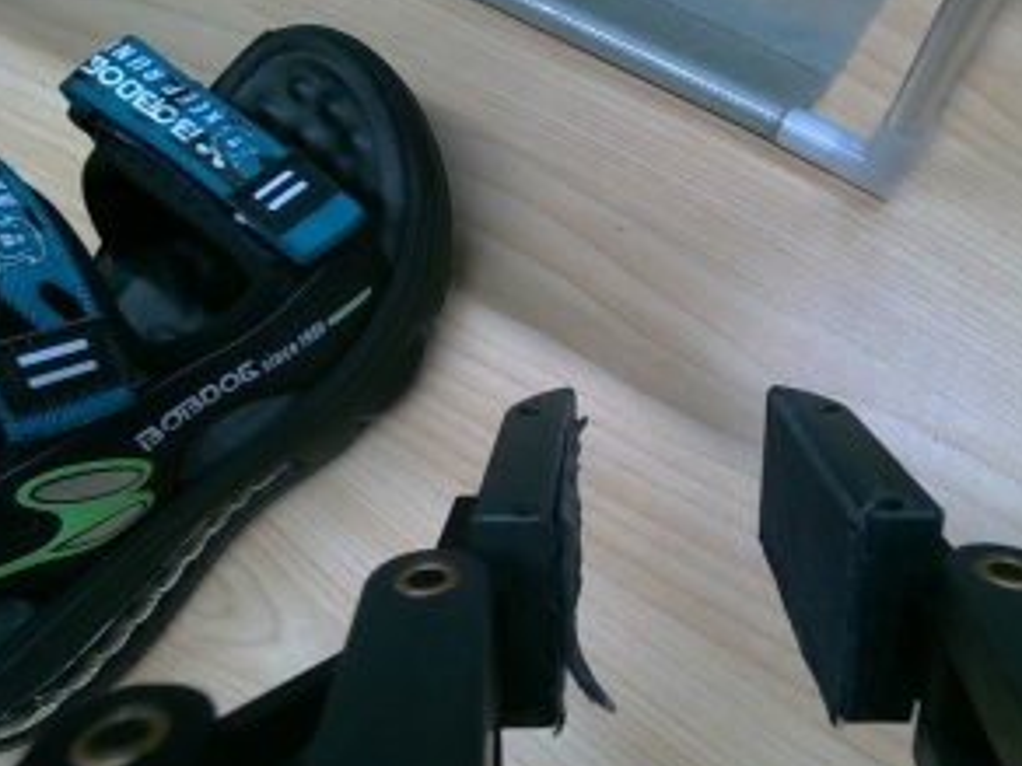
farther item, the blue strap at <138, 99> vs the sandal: blue strap
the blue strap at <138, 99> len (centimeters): 6.3
